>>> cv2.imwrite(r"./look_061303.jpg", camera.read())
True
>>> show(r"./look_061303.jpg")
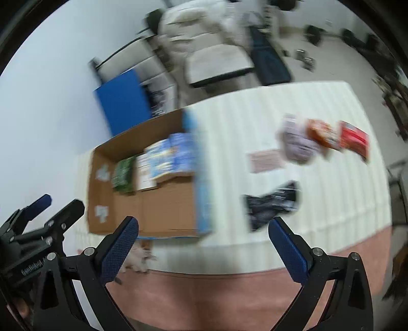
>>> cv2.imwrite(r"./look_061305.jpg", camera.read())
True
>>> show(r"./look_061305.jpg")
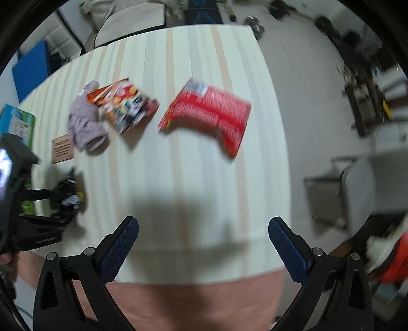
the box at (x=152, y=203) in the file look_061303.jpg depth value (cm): 39.4
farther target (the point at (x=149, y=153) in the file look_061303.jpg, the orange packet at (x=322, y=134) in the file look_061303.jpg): point at (x=149, y=153) in the file look_061303.jpg
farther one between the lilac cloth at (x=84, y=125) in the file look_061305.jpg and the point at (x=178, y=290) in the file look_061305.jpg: point at (x=178, y=290) in the file look_061305.jpg
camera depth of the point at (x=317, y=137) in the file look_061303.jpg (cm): 27.2
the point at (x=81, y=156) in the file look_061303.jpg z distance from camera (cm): 59.9
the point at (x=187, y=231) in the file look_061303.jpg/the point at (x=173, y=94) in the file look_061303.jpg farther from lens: point at (x=173, y=94) in the file look_061303.jpg
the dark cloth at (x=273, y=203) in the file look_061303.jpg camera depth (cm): 30.2
